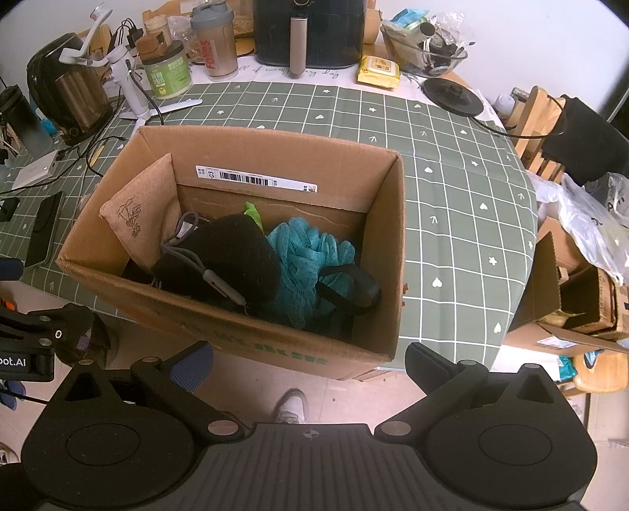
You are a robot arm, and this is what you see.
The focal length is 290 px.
Depth-wise, of point column 459, row 142 and point column 123, row 184, the nearer is point column 123, row 184.
The camera depth at point column 263, row 413 is 96 cm.
The vector from point column 153, row 238 to point column 435, row 208 has a length of 38 cm.
The camera sees point column 435, row 208 at a depth of 41 cm.
In this image, the depth of point column 499, row 88 is roughly 74 cm.
The range from the camera to point column 153, row 238 is 27 cm.
Relative to the camera, point column 396, row 113 sits at a depth of 50 cm.
Point column 263, row 413 lies at a distance from point column 123, row 184 of about 93 cm.
